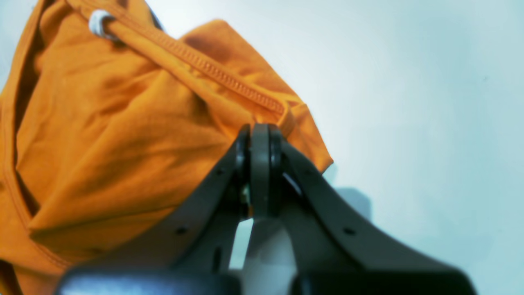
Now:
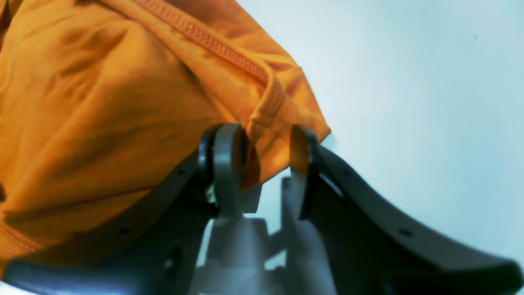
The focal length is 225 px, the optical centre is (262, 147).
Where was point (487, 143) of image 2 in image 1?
[498, 182]
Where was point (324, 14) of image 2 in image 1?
[333, 50]
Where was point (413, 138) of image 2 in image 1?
[419, 173]
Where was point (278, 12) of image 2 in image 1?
[290, 48]
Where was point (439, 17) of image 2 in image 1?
[450, 53]
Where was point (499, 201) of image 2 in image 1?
[509, 243]
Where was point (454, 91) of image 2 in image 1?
[463, 128]
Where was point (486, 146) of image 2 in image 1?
[496, 185]
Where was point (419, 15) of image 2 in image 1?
[430, 52]
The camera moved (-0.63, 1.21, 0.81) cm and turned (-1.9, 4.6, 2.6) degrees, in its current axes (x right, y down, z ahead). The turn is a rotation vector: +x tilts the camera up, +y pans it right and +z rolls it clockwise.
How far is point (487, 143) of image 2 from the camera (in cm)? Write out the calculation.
In image 1: (498, 182)
Lens distortion: small
Corrected for the turn = (498, 182) rotated by (1.9, -4.6, -2.6) degrees = (463, 163)
Disparity in x = 463 − 487 = -24 px
Pixels from centre = 463 − 262 = 201 px
Depth = (focal length × move right − pixels from centre × move ahead) ÷ disparity = (225 × (-0.63) − 201 × 0.81) ÷ (-24) = (-141.75 − 162.81) ÷ (-24) = -304.56 ÷ (-24) = 12.7 cm
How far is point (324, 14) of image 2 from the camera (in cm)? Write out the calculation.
In image 1: (333, 50)
Lens distortion: small
Corrected for the turn = (333, 50) rotated by (1.9, -4.6, -2.6) degrees = (310, 40)
Disparity in y = 40 − 14 = 26 px
Pixels from centre = 40 − 147 = -107 px
Depth = (focal length × move down − pixels from centre × move ahead) ÷ disparity = (225 × 1.21 − (-107) × 0.81) ÷ 26 = (272.25 − (-86.67)) ÷ 26 = 358.92 ÷ 26 = 13.8 cm
